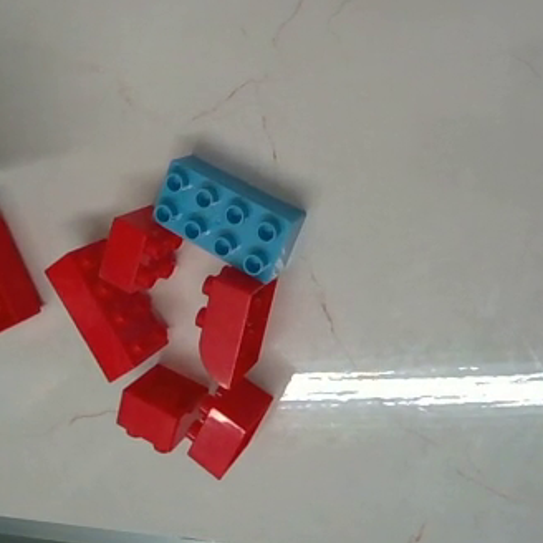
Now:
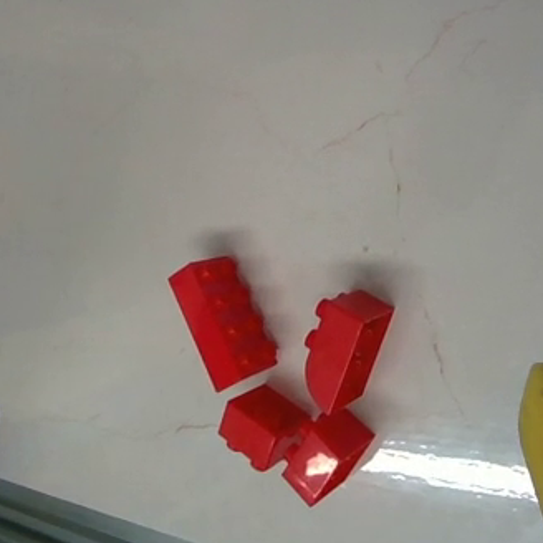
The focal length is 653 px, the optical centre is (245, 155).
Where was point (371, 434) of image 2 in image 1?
[269, 397]
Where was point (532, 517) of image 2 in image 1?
[424, 449]
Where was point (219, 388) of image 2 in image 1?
[112, 377]
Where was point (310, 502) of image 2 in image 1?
[218, 475]
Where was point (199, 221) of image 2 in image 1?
[68, 206]
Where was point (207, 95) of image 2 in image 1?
[62, 71]
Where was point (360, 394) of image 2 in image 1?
[255, 362]
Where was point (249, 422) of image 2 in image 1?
[147, 408]
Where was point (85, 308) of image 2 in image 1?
out of view
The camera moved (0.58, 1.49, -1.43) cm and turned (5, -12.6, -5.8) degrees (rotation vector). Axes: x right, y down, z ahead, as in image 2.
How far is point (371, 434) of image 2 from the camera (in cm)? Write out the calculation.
In image 1: (269, 397)
Lens distortion: small
Without the rotation = (269, 397) rotated by (-5, 12.6, 5.8) degrees = (390, 481)
Parallax in y = 481 − 434 = 47 px
Pixels from centre = 481 − 155 = 326 px
Depth = (focal length × move down − pixels from centre × move ahead) ÷ parallax = (653 × 1.49 − 326 × (-1.43)) ÷ 47 = (972.97 − (-466.18)) ÷ 47 = 1439.15 ÷ 47 = 30.6 cm
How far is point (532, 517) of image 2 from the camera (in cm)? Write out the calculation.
In image 1: (424, 449)
Lens distortion: small
Without the rotation = (424, 449) rotated by (-5, 12.6, 5.8) degrees = (565, 578)
Parallax in y = 578 − 517 = 61 px
Pixels from centre = 578 − 155 = 423 px
Depth = (focal length × move down − pixels from centre × move ahead) ÷ parallax = (653 × 1.49 − 423 × (-1.43)) ÷ 61 = (972.97 − (-604.89)) ÷ 61 = 1577.86 ÷ 61 = 25.9 cm
